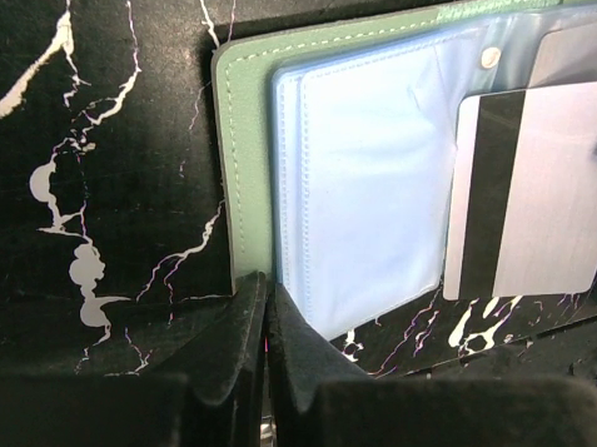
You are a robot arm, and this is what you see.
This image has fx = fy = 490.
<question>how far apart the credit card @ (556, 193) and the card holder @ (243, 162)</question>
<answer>Around 10.8cm, point to point.</answer>
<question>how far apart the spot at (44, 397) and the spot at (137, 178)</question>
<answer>Around 8.7cm, point to point.</answer>
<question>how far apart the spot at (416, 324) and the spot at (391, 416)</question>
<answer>Around 18.6cm, point to point.</answer>
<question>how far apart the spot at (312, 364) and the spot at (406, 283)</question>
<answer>Around 10.4cm, point to point.</answer>
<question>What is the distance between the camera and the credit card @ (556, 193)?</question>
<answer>Roughly 16.5cm from the viewpoint.</answer>
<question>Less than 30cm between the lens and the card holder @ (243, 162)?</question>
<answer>yes</answer>
